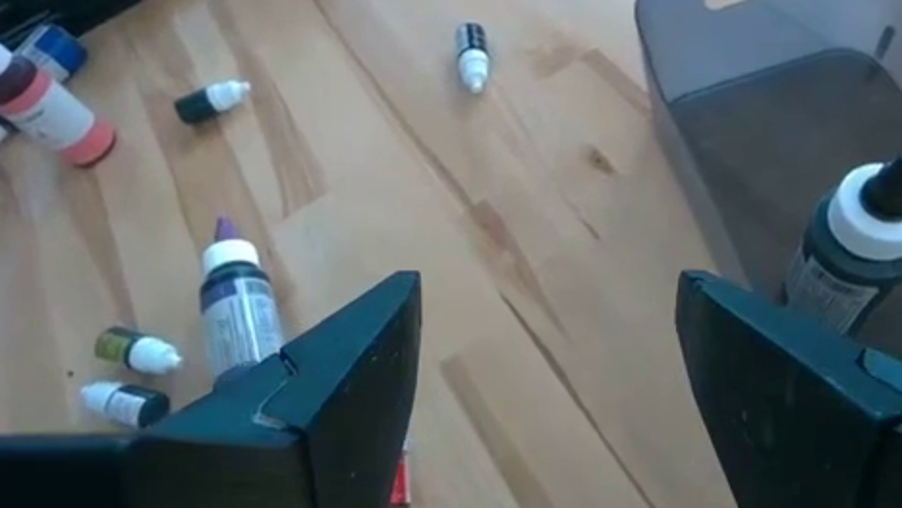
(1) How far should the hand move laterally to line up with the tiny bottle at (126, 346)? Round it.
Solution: 20 cm left.
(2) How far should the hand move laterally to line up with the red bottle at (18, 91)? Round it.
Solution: 30 cm left.
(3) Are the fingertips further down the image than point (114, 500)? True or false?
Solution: False.
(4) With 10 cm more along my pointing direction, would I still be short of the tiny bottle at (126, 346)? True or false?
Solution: True.
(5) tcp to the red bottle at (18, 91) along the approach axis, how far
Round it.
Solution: 27 cm.
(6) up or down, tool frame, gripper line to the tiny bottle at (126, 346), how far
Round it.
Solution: 13 cm down.
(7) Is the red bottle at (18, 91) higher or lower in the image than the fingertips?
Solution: Higher.
